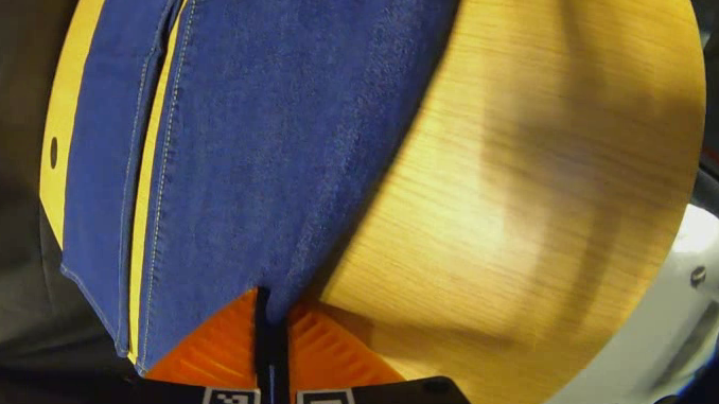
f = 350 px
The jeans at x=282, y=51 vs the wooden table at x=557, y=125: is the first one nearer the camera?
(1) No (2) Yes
(1) No
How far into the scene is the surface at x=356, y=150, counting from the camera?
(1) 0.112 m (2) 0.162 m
(1) 0.112 m
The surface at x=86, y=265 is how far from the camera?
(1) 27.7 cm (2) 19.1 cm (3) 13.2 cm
(1) 27.7 cm
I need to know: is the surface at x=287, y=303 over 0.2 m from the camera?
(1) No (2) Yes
(1) No
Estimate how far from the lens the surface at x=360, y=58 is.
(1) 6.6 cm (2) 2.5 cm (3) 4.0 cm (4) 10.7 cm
(4) 10.7 cm
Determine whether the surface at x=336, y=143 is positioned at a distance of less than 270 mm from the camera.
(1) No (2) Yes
(2) Yes
